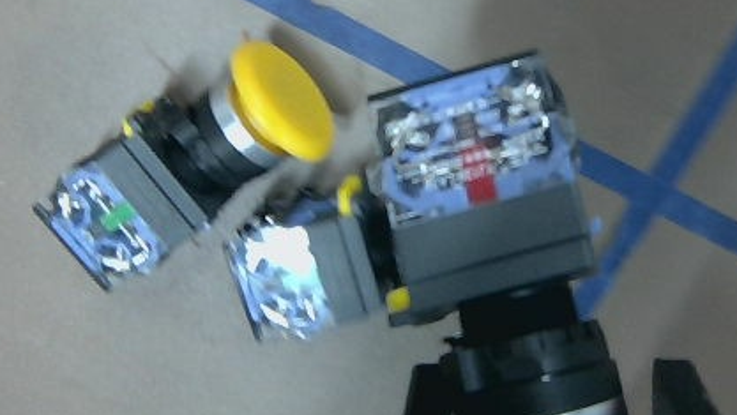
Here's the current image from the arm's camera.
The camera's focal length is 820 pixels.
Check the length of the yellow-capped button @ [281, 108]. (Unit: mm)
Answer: 39
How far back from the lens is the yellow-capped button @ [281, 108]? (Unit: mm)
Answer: 228
